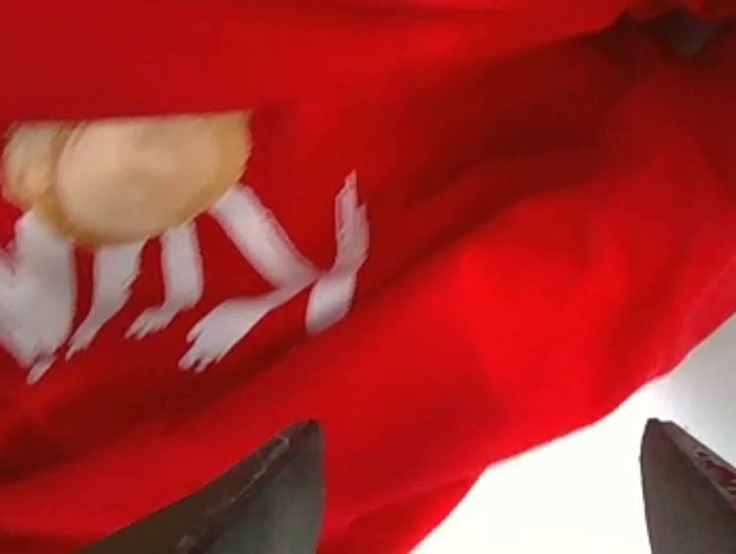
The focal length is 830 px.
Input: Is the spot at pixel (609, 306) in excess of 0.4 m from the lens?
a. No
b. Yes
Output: a
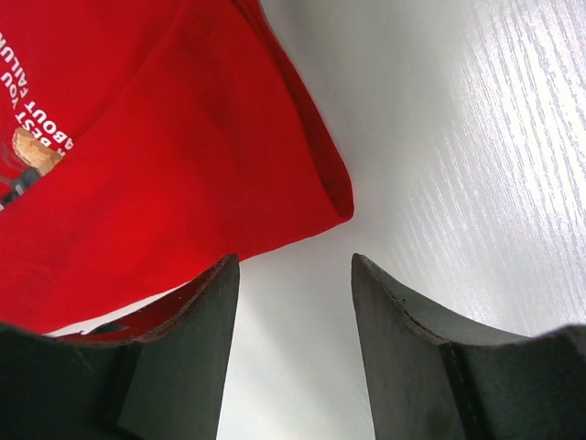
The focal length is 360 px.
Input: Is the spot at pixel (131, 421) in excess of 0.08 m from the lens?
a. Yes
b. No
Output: b
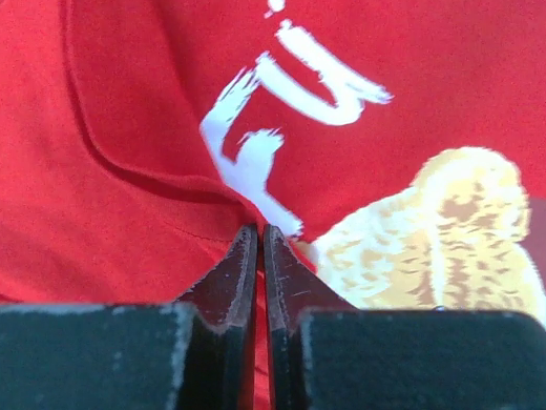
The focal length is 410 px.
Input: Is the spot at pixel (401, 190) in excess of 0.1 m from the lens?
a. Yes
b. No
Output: a
